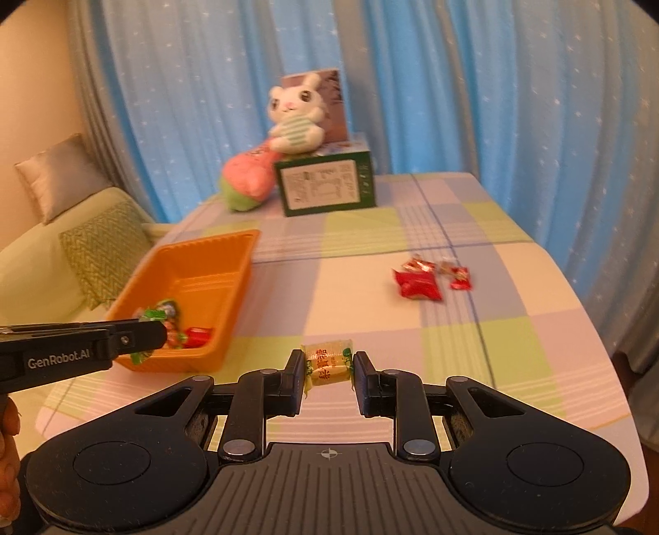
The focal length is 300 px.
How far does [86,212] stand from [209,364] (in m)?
1.303

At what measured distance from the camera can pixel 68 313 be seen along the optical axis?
1042mm

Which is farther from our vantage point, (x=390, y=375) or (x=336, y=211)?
(x=336, y=211)

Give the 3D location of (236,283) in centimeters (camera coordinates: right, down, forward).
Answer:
(-11.8, -0.3, 38.3)

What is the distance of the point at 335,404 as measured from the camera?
0.979ft

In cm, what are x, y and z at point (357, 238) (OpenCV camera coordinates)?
(5.1, -8.5, 55.0)

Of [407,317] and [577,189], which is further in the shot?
[577,189]

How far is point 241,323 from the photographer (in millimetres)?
419

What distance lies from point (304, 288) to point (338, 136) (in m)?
0.428

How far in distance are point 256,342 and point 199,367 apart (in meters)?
0.082

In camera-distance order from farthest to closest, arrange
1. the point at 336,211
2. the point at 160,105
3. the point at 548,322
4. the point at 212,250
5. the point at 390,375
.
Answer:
the point at 160,105 > the point at 336,211 > the point at 212,250 > the point at 548,322 > the point at 390,375

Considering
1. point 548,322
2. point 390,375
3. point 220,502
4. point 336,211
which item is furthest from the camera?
point 336,211

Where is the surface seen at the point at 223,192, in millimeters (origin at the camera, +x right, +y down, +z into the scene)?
(-263, -232, 719)

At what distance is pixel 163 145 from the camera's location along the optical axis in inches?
45.67

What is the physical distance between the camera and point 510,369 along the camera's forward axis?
0.286 m

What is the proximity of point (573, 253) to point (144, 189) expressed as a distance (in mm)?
1908

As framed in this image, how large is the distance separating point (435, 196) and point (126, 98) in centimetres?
140.2

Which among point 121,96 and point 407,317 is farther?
point 121,96

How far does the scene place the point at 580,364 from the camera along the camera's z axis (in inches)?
10.22

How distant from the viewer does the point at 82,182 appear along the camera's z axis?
3.602ft

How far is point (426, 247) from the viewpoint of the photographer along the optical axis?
495mm

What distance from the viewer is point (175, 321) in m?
0.422

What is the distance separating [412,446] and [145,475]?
0.180 ft
